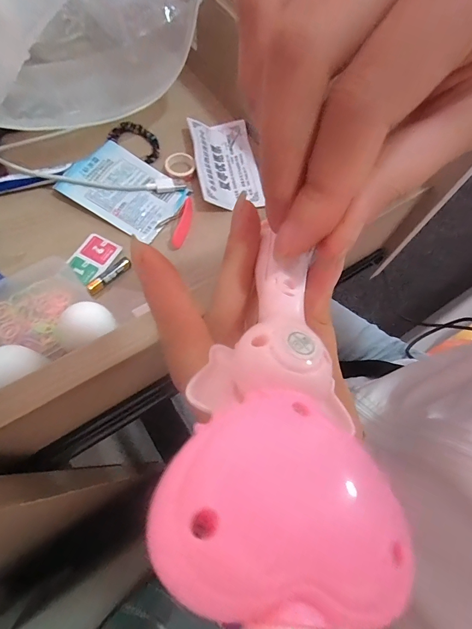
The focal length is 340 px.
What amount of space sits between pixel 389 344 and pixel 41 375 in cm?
44.1

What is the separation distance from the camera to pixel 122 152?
0.339 meters

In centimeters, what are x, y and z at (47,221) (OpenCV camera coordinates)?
(-17.7, -8.7, 31.6)

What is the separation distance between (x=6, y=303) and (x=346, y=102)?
0.291m

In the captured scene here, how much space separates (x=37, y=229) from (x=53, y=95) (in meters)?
0.116

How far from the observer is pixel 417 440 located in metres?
0.205

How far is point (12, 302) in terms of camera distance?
27.4 cm

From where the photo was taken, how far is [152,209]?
324 mm

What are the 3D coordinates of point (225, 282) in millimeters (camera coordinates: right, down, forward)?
(-4, -12, 120)

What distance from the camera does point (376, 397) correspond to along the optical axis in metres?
0.283

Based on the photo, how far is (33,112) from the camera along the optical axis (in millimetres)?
284

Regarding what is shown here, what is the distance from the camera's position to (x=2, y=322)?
0.873ft

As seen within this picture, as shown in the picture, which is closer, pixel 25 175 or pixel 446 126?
pixel 446 126

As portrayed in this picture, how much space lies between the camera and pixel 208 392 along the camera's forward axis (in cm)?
9.1

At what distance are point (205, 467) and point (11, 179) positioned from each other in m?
0.350

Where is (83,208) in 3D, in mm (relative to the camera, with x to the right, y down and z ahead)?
(-142, -99, 314)

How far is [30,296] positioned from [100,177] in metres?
0.130

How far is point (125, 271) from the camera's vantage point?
29.5 cm

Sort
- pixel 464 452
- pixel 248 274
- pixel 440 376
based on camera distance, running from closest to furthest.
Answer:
1. pixel 248 274
2. pixel 464 452
3. pixel 440 376

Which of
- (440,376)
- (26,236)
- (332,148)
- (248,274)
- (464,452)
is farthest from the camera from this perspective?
(26,236)

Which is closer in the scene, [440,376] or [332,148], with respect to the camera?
[332,148]

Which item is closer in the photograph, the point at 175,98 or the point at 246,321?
the point at 246,321

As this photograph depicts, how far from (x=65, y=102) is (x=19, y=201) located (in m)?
0.099
